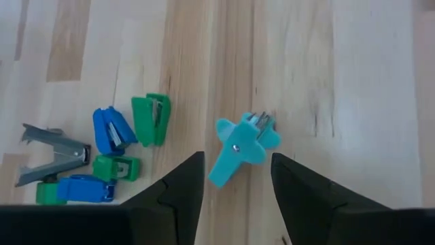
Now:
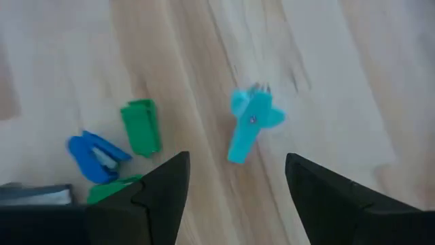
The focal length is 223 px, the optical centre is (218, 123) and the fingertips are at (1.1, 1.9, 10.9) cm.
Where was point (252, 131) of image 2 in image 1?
[236, 159]
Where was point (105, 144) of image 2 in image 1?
[119, 123]
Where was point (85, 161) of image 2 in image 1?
[99, 132]
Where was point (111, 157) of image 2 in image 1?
[119, 136]
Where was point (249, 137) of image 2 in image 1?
[231, 165]
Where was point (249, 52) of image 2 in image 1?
[277, 78]
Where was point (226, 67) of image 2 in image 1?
[248, 86]
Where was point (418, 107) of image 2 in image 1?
out of view
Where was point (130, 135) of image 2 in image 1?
[135, 123]
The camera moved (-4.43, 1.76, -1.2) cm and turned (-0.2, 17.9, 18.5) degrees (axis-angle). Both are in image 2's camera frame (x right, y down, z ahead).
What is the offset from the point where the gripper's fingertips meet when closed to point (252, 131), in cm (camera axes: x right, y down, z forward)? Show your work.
In image 1: (236, 159)
Lens distortion: small
Without the rotation = (236, 159) rotated by (0.2, -17.9, -18.5) degrees = (177, 162)
Parallax in x = 177 − 252 = -75 px
Pixels from centre = 177 − 218 = -41 px
Depth = (focal length × move right − pixels from centre × move ahead) / parallax = (223 × (-4.43) − (-41) × (-1.2)) / (-75) = (-987.89 − 49.2) / (-75) = -1037.09 / (-75) = 13.8 cm
Right of the camera = (x − centre x) × depth / focal length = (252 − 218) × 13.8 / 223 = 2.1 cm
Down from the camera = (y − centre y) × depth / focal length = (131 − 123) × 13.8 / 223 = 0.5 cm
From the fingertips = (right, down, depth) − fingertips = (2.1, 0.5, 13.8) − (1.1, 1.9, 10.9) = (1.0, -1.4, 2.9) cm
Between the fingers? no
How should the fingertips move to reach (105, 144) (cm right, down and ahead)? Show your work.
In image 1: (119, 123)
Lens distortion: small
Without the rotation = (119, 123) rotated by (0.2, -17.9, -18.5) degrees = (27, 173)
Parallax in x = 27 − 105 = -78 px
Pixels from centre = 27 − 218 = -191 px
Depth = (focal length × move right − pixels from centre × move ahead) / parallax = (223 × (-4.43) − (-191) × (-1.2)) / (-78) = (-987.89 − 229.2) / (-78) = -1217.09 / (-78) = 15.6 cm
Right of the camera = (x − centre x) × depth / focal length = (105 − 218) × 15.6 / 223 = -7.9 cm
Down from the camera = (y − centre y) × depth / focal length = (144 − 123) × 15.6 / 223 = 1.5 cm
From the fingertips = (right, down, depth) − fingertips = (-7.9, 1.5, 15.6) − (1.1, 1.9, 10.9) = (-9.0, -0.4, 4.7) cm
Between the fingers? no
